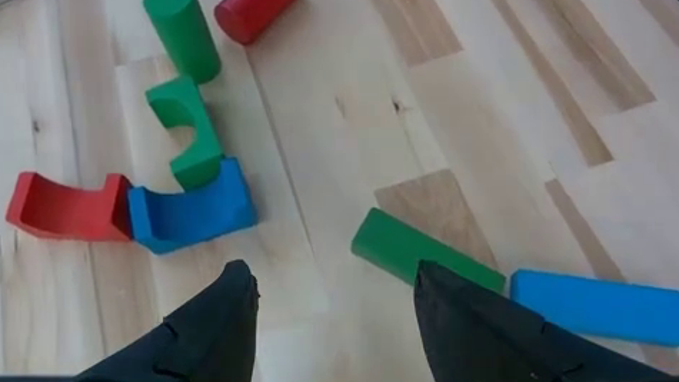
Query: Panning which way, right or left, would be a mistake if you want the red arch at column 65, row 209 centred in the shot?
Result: right
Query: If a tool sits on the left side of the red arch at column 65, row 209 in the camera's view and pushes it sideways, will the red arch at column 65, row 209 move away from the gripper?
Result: no
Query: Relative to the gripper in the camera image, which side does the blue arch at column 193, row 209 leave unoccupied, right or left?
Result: right
